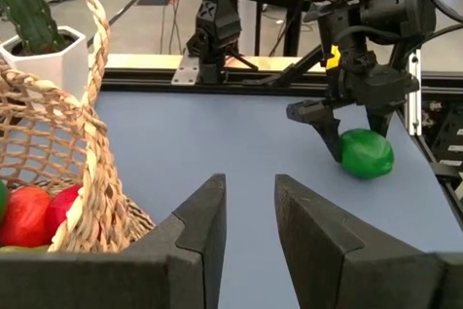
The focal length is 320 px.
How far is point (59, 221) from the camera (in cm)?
32.5
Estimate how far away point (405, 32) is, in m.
0.353
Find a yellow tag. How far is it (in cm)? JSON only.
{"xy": [334, 61], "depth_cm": 42.0}
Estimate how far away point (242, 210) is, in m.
0.429
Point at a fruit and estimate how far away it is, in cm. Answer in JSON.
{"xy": [19, 231], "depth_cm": 32.6}
